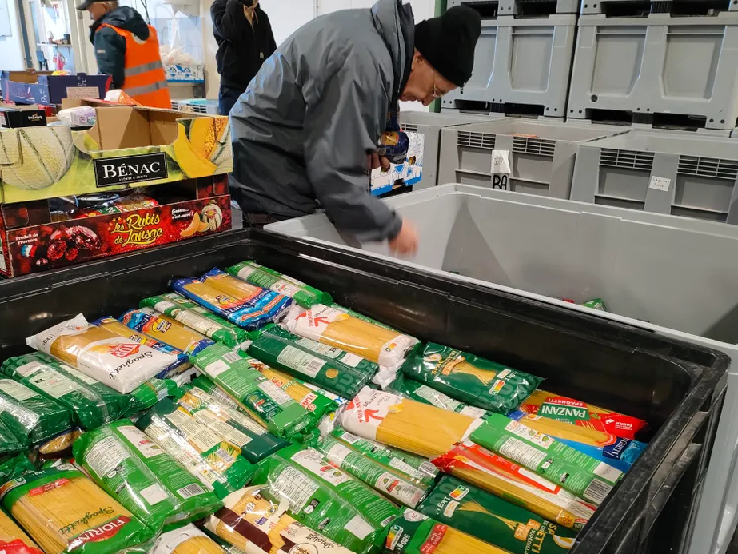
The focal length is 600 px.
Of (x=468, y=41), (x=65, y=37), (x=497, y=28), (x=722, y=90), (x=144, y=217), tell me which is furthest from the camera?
(x=65, y=37)

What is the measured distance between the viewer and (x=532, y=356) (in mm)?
1146

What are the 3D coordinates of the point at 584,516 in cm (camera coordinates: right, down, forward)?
(31, 35, 86)

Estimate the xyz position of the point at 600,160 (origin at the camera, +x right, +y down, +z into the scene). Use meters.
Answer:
(0.99, -0.50, 2.58)

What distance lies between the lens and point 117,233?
133 centimetres

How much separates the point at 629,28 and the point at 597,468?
3.16 metres

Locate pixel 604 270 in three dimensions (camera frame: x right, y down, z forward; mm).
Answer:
(777, -21, 1972)

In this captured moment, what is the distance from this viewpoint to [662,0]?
10.6ft

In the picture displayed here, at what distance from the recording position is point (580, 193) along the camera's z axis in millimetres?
2642

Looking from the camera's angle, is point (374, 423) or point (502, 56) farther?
point (502, 56)

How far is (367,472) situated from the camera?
979mm

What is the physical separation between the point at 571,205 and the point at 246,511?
1533 mm

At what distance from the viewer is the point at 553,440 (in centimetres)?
99

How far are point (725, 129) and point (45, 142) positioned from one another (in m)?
3.28

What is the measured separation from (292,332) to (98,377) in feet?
1.34

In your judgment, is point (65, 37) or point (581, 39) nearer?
point (581, 39)

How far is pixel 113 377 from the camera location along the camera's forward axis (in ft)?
3.46

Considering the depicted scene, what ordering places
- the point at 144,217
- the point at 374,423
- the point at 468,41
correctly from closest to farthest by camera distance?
the point at 374,423 < the point at 144,217 < the point at 468,41

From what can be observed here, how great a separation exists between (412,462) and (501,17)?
11.1 feet

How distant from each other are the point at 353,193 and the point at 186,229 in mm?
425

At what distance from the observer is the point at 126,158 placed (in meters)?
1.30

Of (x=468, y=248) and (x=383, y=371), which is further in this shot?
(x=468, y=248)

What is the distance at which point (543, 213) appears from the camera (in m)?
2.06
